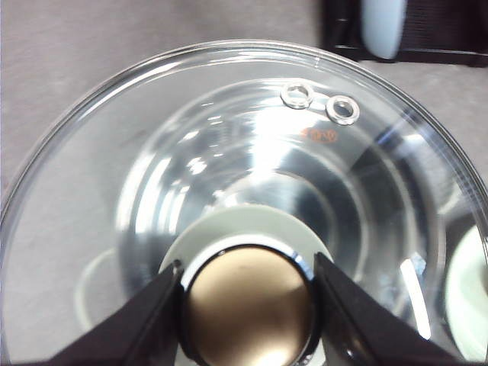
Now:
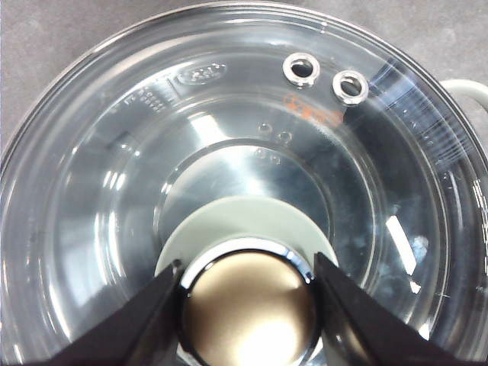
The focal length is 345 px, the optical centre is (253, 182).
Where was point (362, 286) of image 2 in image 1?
[354, 282]
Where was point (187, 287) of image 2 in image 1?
moved
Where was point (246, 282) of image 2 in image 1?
moved
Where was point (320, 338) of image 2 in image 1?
on the gripper
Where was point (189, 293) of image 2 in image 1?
moved
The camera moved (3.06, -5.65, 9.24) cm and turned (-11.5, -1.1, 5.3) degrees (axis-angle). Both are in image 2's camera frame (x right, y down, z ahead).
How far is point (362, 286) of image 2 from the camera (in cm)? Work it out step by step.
Match in image 1: (354, 282)
Lens distortion: small
Without the rotation = (354, 282) rotated by (11.5, 1.1, -5.3) degrees = (363, 201)
Shift in y = 201 - 286 = -85 px
Pixels from centre = 201 - 182 = 19 px
Depth = (focal length * move down - pixels from centre * move ahead) / shift = (345 * (-5.65) - 19 * 9.24) / (-85) = (-1949.25 - 175.56) / (-85) = -2124.81 / (-85) = 25.0 cm
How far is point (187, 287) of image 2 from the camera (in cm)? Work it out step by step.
Match in image 1: it moved, so can't triangulate
Estimated depth ≈ 10.7 cm
